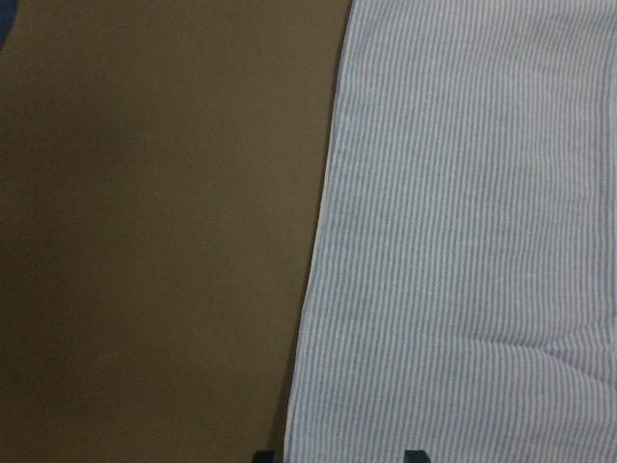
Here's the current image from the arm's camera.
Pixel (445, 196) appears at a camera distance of 7.6 in.
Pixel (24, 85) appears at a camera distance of 7.0 in.
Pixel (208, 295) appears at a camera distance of 6.8 in.
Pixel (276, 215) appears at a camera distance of 7.1 in.
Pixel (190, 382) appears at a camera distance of 6.5 in.
